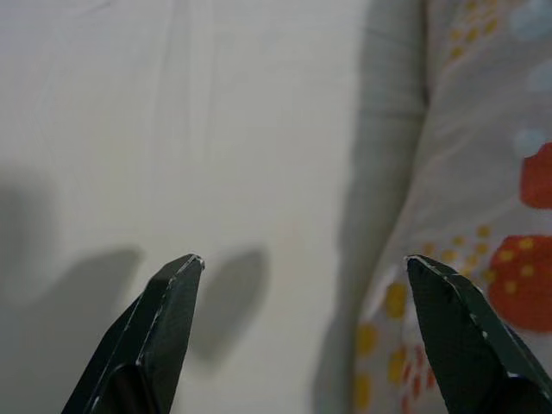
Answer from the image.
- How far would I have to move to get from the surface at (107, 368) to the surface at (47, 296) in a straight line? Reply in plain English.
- About 9.5 centimetres.
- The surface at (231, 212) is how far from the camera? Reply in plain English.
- Roughly 17.9 centimetres from the viewpoint.
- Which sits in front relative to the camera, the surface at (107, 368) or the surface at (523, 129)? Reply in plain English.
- The surface at (107, 368).
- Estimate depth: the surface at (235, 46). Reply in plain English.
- Around 20.5 centimetres.
